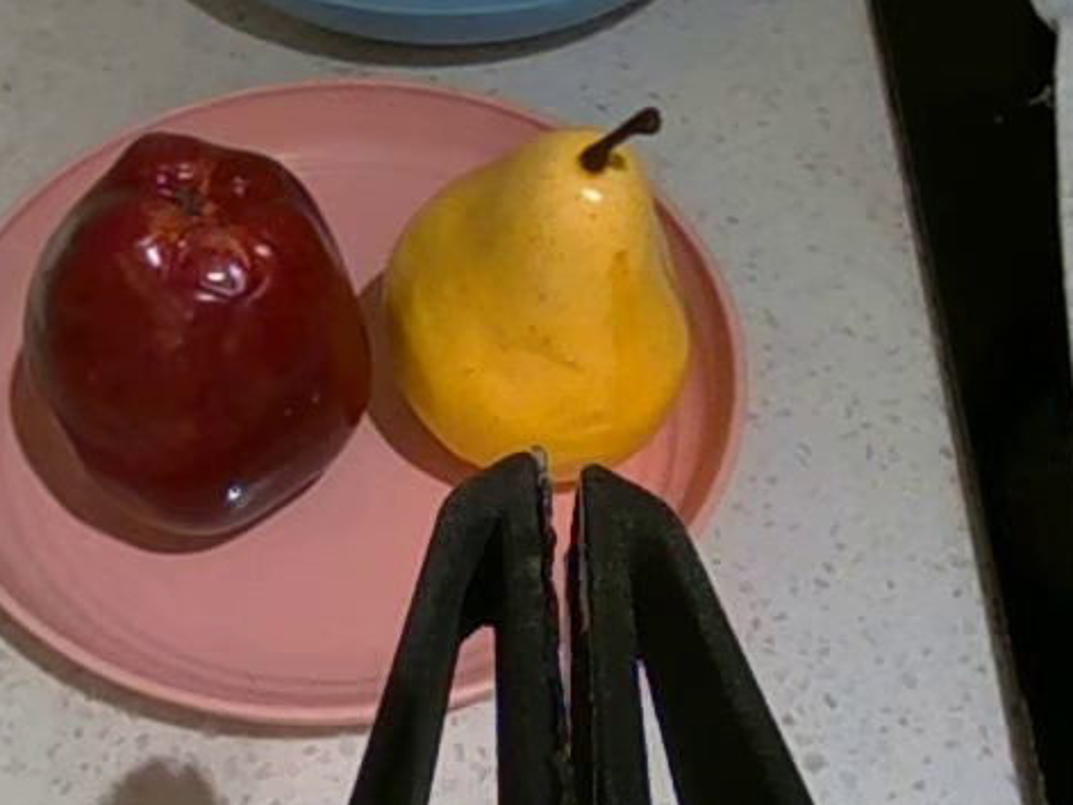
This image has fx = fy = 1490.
In the frame, is the pear to the right or to the left of the pink plate near (246, 626)?
[A] right
[B] left

A

What horizontal direction, left or right, takes the pear to the apple in this picture?
[A] left
[B] right

A

Would the robot find the apple narrow enough for its fingers, which open to 10 cm?
[A] Yes
[B] No

A

In the photo, compared with the pink plate near (246, 626), is the apple down or up?
[A] down
[B] up

B

Relative to where the pear is in the frame, is the pink plate near (246, 626) up or down?
[A] up
[B] down

B

